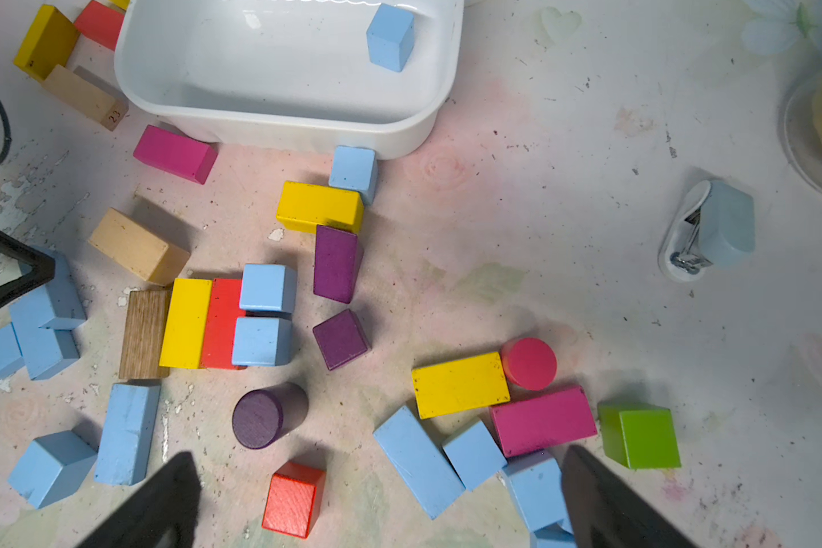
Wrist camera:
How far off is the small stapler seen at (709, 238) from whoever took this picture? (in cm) Roughly 23.7 cm
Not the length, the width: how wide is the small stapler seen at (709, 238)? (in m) Roughly 0.053 m
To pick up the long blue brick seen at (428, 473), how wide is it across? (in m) Roughly 0.029 m
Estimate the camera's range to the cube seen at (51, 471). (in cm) Roughly 25.2 cm
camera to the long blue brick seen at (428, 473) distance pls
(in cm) Roughly 24.4 cm
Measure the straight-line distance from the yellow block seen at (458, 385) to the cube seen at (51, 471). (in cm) Roughly 27.3 cm
